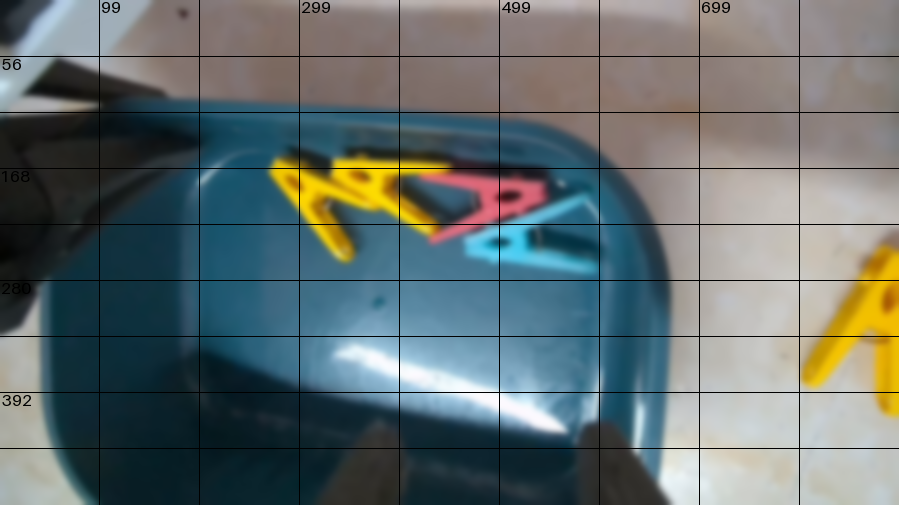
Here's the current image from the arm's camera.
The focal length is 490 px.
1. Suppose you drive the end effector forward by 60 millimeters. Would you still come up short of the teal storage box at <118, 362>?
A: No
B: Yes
B
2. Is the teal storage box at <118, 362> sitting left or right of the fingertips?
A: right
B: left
B
